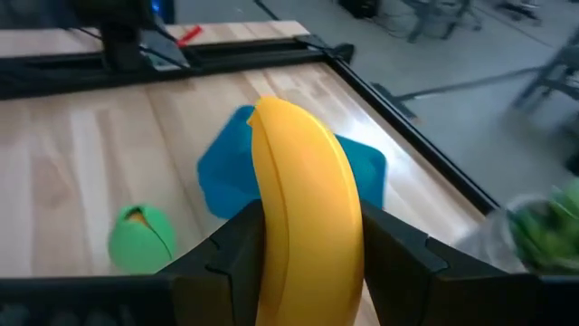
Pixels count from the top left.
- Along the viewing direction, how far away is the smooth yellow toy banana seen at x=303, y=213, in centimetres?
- 8.3 cm
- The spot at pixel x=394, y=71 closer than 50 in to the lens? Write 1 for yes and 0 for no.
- 0
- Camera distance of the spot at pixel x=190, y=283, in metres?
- 0.042 m
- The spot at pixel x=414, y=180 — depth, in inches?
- 16.7 in
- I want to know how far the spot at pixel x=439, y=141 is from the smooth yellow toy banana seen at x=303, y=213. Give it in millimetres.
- 2245 mm
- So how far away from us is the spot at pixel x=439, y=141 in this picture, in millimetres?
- 2056 mm
